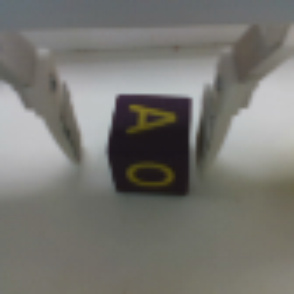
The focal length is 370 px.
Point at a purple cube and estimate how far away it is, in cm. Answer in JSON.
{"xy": [148, 148], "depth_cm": 15.4}
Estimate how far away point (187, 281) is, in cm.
15.4
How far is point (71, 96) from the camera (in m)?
0.224
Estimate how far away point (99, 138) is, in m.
0.203
